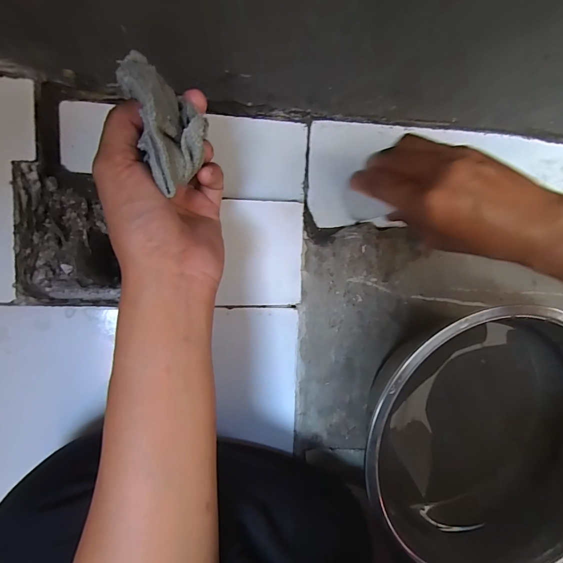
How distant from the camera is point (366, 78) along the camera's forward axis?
10.10 inches

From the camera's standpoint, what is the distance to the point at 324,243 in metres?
0.322

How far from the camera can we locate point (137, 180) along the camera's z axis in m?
0.183

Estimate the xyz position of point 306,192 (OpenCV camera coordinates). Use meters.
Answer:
(0.024, -0.084, 0.333)

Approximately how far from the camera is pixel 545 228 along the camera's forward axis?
0.724 ft

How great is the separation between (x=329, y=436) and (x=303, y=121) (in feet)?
0.988

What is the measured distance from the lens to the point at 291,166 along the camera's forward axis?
1.084 feet

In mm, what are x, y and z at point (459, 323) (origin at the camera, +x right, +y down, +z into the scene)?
(130, 31, 257)

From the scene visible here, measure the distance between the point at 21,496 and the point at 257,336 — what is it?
196 millimetres

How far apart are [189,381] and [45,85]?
266mm

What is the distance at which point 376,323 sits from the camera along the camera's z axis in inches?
13.29

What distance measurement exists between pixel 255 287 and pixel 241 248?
0.037 metres

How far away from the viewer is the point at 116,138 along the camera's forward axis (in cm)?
18.6

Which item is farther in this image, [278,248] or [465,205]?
[278,248]

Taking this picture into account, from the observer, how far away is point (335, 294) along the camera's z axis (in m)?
0.328

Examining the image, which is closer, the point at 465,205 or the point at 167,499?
the point at 167,499

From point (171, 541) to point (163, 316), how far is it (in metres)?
0.111

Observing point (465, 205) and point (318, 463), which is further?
point (318, 463)

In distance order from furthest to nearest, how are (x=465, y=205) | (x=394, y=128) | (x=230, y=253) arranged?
(x=394, y=128)
(x=230, y=253)
(x=465, y=205)

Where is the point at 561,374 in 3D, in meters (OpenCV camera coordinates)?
(0.256, 0.085, 0.321)

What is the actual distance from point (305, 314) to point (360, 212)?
4.45 inches

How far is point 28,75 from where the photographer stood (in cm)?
26.1

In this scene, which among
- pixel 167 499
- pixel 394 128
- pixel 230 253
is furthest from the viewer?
pixel 394 128
